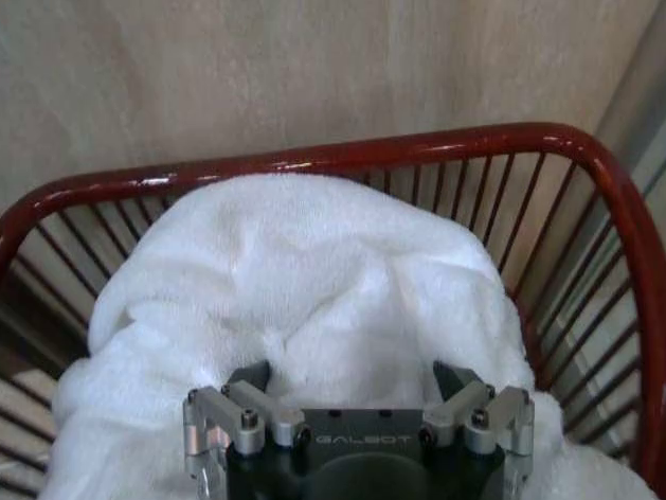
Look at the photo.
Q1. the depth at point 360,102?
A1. 23.0 cm.

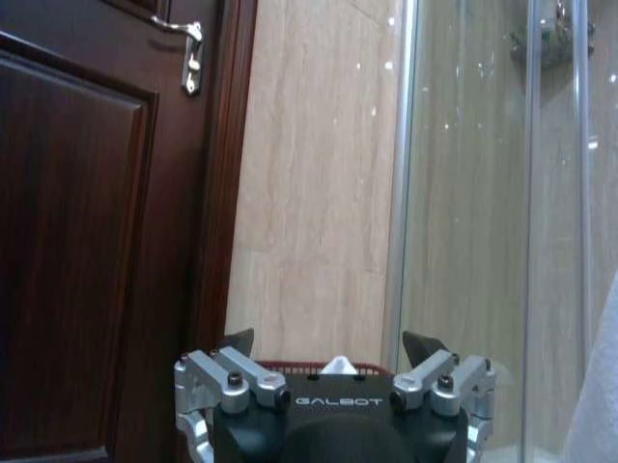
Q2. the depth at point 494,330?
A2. 70.9 cm.

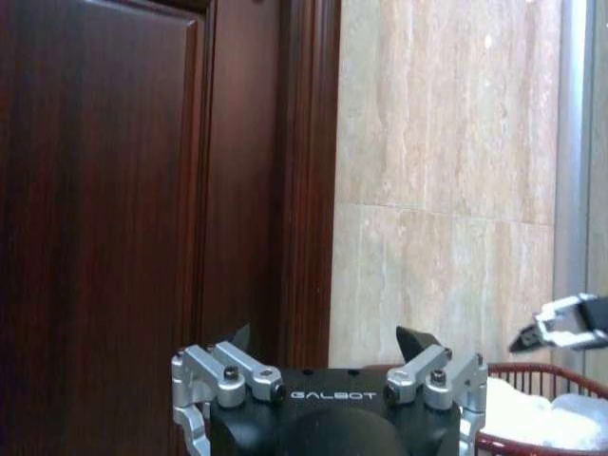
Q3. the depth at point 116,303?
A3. 48.9 cm.

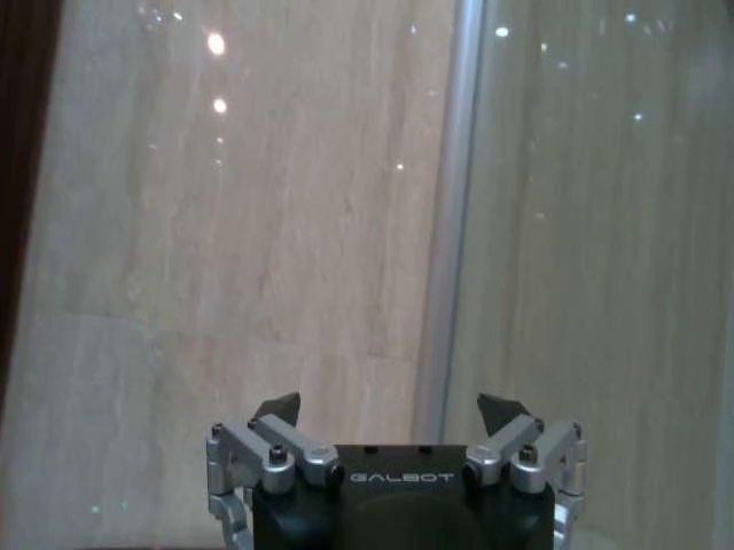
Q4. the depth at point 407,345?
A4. 56.6 cm.

